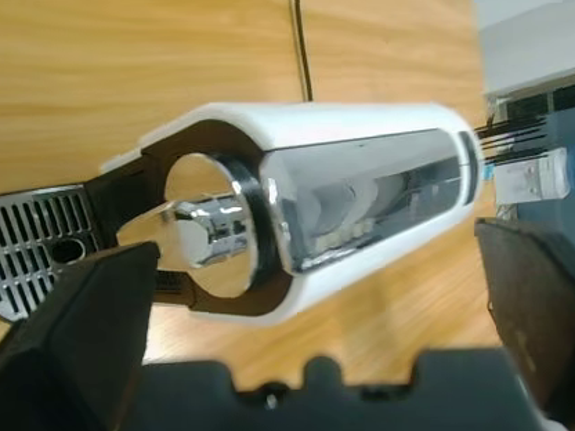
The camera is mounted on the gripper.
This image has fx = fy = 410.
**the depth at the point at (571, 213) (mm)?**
2230 mm

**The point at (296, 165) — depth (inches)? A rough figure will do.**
6 in

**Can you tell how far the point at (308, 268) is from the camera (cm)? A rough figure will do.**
17 cm

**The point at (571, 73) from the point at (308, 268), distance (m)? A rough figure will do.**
2.35 m

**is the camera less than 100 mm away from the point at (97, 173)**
No

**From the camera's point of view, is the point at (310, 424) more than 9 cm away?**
No

